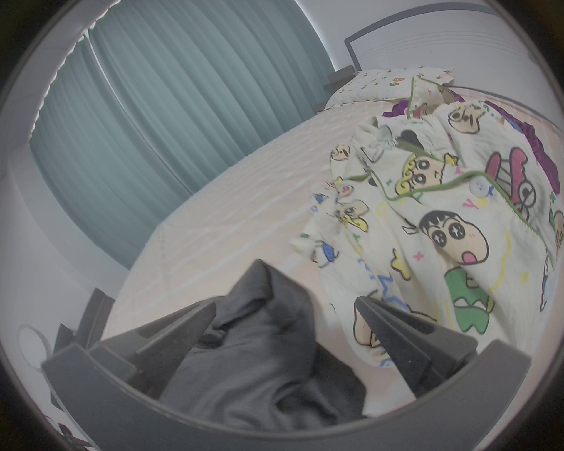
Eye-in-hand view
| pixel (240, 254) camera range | 234 millimeters. |
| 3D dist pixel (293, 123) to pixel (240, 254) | 1335 millimeters. |
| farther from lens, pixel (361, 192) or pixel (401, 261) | Pixel (361, 192). |
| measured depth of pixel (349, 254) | 103 millimeters. |
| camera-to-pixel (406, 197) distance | 100 millimeters. |
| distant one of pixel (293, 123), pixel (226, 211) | Pixel (293, 123). |
